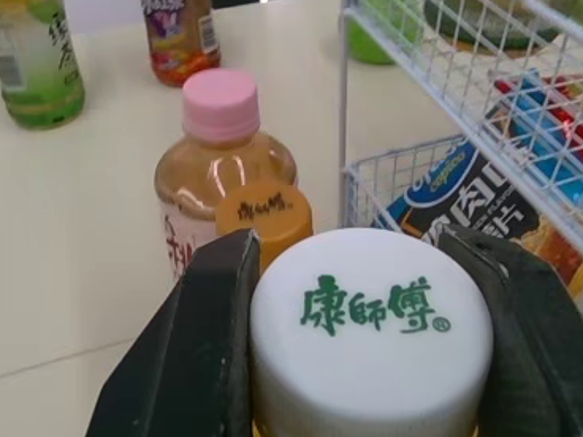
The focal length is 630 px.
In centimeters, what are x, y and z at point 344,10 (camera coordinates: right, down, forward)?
(2.5, -9.9, 29.1)

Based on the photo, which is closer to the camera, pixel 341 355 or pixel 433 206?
pixel 341 355

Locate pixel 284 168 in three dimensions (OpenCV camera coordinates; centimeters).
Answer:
(-0.3, -2.1, 26.2)

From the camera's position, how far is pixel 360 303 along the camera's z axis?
79 mm

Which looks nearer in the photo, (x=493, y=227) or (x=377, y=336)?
(x=377, y=336)

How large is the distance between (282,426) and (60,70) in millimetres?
463

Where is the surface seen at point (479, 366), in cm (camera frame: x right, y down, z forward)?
(2.2, 1.7, 7.3)

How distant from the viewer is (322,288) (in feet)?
0.264

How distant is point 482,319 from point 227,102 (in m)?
0.174

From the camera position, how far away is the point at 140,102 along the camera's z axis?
530 mm

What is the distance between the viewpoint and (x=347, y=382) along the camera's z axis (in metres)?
0.071

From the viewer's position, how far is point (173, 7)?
49.1cm

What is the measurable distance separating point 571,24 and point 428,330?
0.123 meters

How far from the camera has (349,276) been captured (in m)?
0.082

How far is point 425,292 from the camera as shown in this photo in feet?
0.260

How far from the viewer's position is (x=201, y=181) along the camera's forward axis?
0.251 m

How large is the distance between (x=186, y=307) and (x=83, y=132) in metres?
0.459

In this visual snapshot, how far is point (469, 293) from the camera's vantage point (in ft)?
0.260

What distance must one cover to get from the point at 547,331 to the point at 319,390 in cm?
2.6
